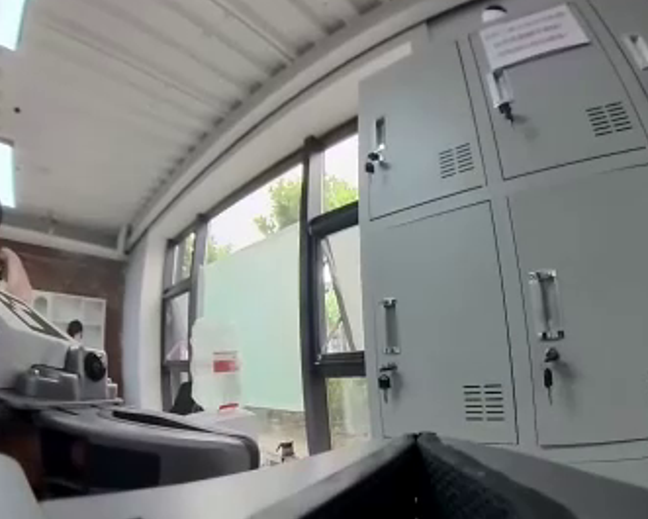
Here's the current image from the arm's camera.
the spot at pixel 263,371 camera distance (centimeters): 201
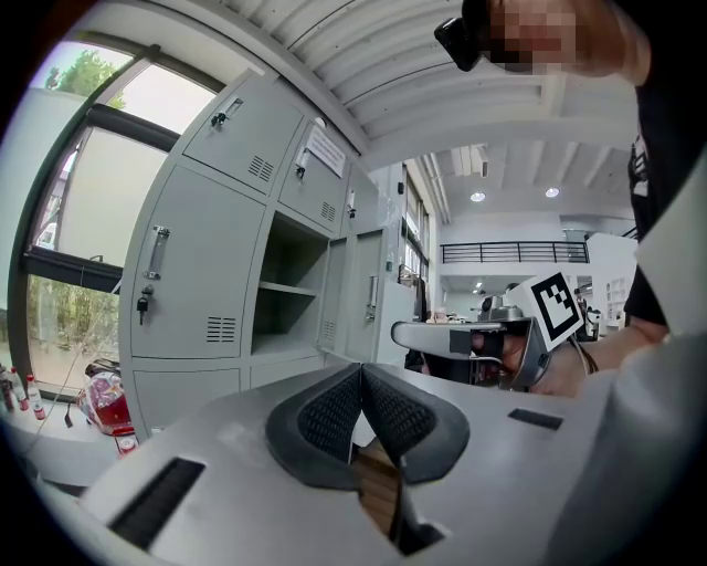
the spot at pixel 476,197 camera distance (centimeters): 521
